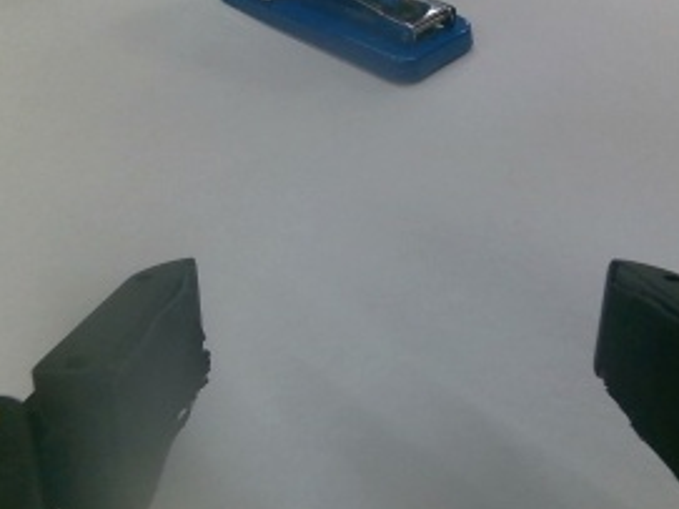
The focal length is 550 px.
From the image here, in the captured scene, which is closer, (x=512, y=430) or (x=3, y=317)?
(x=512, y=430)

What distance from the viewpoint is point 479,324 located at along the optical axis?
148mm

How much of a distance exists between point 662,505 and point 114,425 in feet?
0.377

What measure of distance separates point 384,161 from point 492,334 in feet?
0.250

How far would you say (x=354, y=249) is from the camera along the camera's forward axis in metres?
0.168

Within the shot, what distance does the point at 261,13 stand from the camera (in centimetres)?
26.0

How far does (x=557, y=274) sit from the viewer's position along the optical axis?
157 millimetres

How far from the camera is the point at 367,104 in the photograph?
0.217 metres

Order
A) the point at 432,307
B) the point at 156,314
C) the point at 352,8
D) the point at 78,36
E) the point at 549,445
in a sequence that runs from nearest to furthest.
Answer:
the point at 156,314
the point at 549,445
the point at 432,307
the point at 352,8
the point at 78,36

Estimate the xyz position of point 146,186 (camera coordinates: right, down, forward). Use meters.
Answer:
(-0.067, -0.024, 0.191)

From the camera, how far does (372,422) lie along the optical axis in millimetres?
132

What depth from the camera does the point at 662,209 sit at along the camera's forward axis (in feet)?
0.564

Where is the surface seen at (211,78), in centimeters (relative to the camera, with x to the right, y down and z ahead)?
(-5.5, -7.5, 23.4)

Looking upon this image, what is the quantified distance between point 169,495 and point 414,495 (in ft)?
0.182

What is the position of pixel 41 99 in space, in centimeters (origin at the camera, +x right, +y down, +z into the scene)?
(-12.6, -6.6, 23.2)

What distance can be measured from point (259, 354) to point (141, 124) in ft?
0.390

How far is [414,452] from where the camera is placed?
4.99 inches

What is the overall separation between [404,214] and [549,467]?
8.6cm

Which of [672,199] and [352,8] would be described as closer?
[672,199]

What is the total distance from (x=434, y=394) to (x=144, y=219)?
11.0cm

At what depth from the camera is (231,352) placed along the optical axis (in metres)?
0.147

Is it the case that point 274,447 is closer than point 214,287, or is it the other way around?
point 274,447

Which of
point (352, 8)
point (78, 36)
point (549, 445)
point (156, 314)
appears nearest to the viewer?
point (156, 314)
